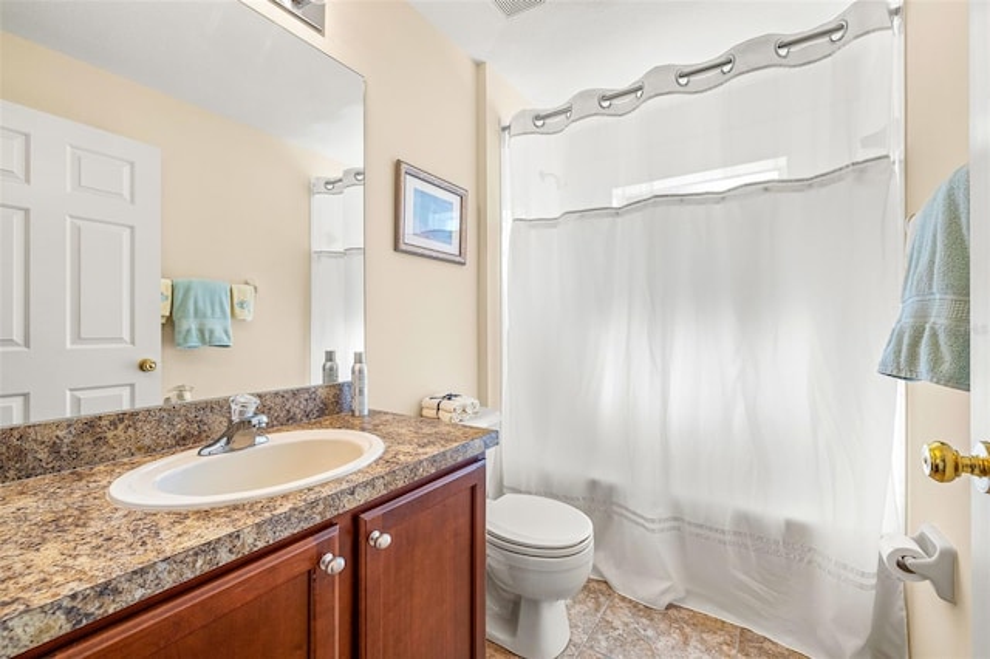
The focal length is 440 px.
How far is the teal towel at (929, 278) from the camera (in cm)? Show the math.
Opposite edges: (961, 166), (960, 391)
Actual size ≈ 39.8 cm
Size in the image = √((961 − 960)² + (391 − 166)²) = 225 px
Distance = focal length × actual size / size in the image = 440 × 39.8 / 225 = 77.8 cm
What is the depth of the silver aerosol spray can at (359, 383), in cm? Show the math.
Opposite edges: (358, 350), (360, 416)
Actual size ≈ 21.4 cm
Size in the image = √((360 − 358)² + (416 − 350)²) = 66 px
Distance = focal length × actual size / size in the image = 440 × 21.4 / 66 = 142.7 cm
